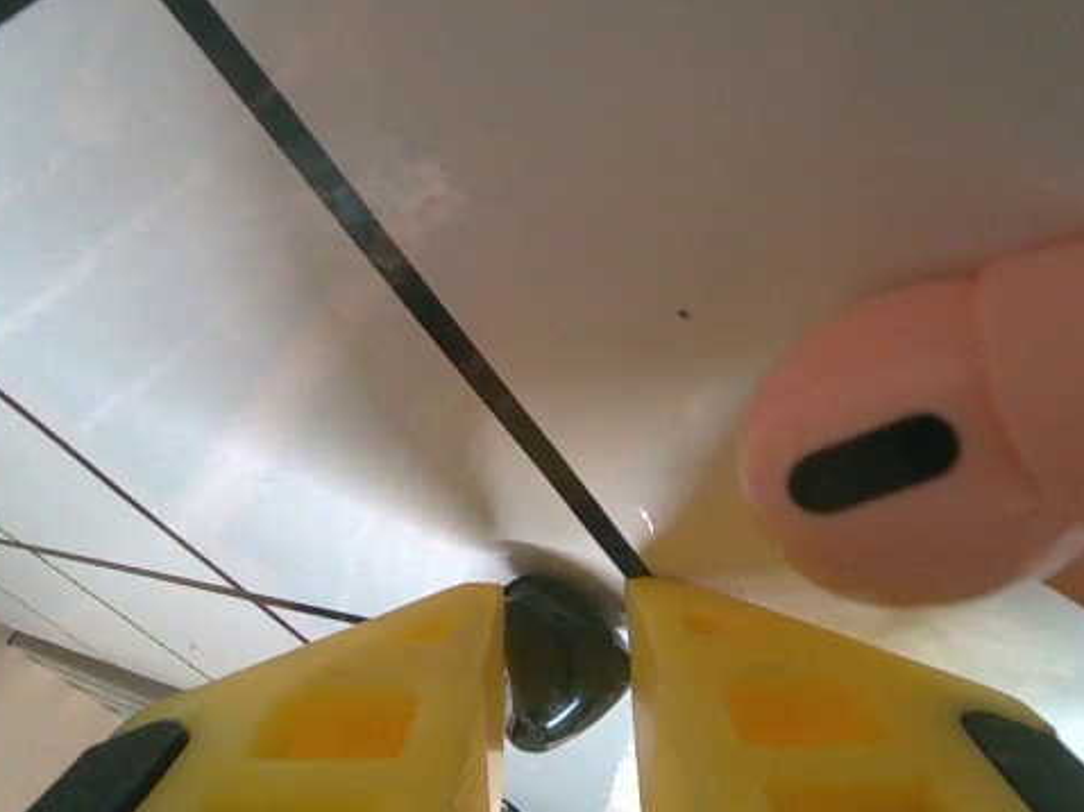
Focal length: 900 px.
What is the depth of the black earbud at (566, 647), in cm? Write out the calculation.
Real size ≈ 1.7 cm
Opposite edges: (566, 579), (566, 740)
Size in pixels = 740 − 579 = 161 px
Distance from the camera = focal length × real size ÷ size in pixels = 900 × 1.7 ÷ 161 = 9.5 cm
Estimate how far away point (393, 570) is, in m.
0.121
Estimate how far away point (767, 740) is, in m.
0.070
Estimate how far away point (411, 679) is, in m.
0.070
